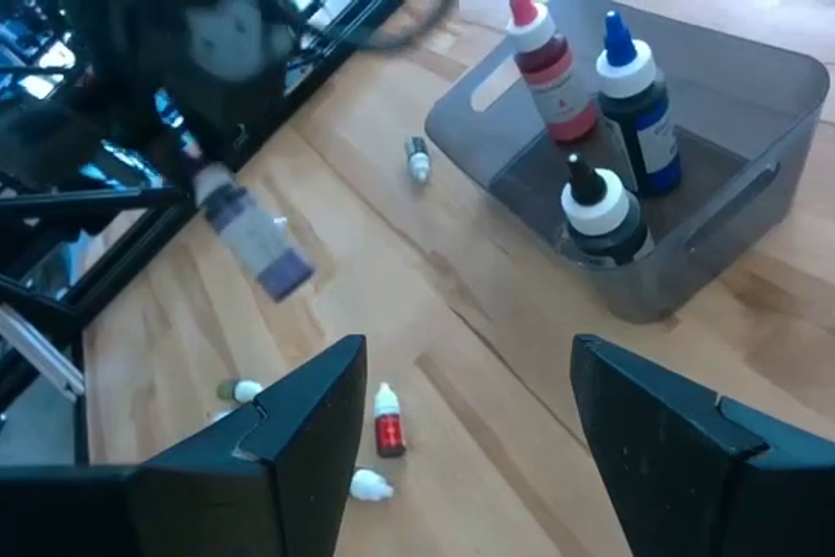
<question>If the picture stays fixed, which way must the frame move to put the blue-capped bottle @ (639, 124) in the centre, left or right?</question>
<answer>right</answer>
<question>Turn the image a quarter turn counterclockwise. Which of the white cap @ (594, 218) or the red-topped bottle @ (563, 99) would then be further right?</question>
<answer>the white cap</answer>
